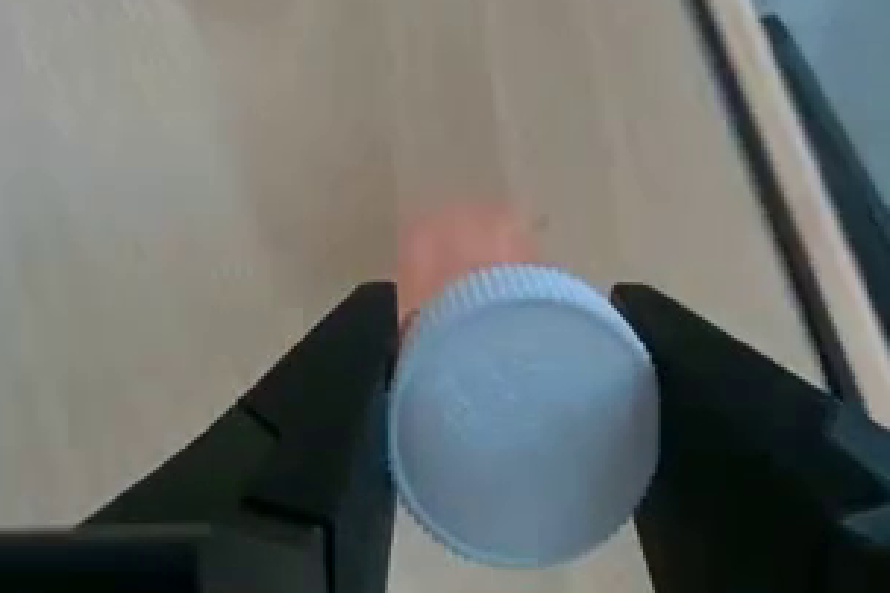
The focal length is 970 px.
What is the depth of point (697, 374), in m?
0.082
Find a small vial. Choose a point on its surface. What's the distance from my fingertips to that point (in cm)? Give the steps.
Where the fingertips would meet: pixel (530, 343), depth ≈ 10.9 cm
Small vial: pixel (515, 406), depth ≈ 8.5 cm
Forward = object depth - fingertip depth = 8.5 - 10.9 = -2.4 cm
Right of the fingertips ≈ -0.4 cm
Down from the fingertips ≈ 0.2 cm
Straight-line distance = √(forward² + right² + down²) = √((-2.4)² + (-0.4)² + 0.2²) = 2.4 cm
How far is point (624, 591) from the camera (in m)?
0.164
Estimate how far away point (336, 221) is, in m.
0.158
